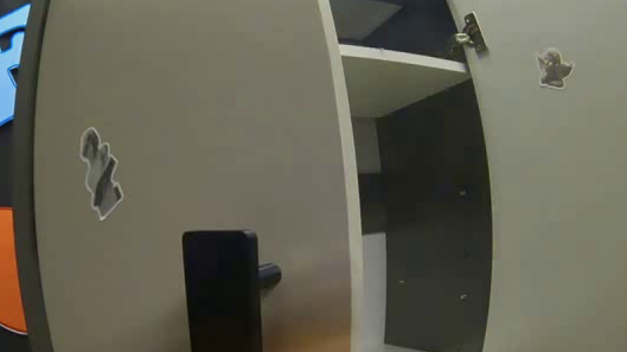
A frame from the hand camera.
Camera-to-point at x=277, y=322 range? 140 millimeters
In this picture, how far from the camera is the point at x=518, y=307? 364 millimeters
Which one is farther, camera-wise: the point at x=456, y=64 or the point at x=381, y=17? The point at x=381, y=17
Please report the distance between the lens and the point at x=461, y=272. 461 millimeters
